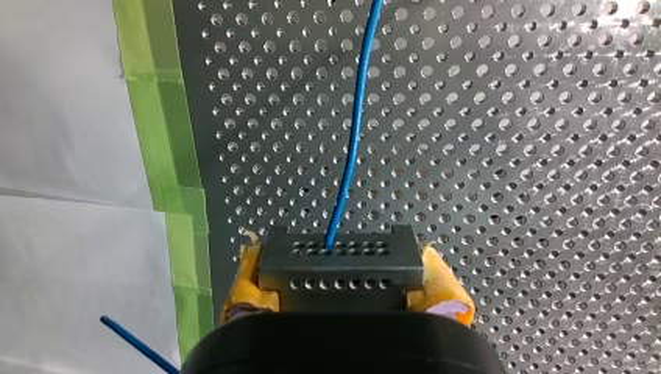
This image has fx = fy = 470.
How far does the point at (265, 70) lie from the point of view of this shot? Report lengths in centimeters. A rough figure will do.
37 cm
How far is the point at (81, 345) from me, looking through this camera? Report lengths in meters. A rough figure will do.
0.54 m
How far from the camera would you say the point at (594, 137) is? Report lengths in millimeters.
353 mm
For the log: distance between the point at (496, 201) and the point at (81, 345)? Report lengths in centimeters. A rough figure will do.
48 cm
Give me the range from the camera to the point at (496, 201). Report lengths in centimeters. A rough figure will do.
38 cm
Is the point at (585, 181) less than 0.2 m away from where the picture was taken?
no
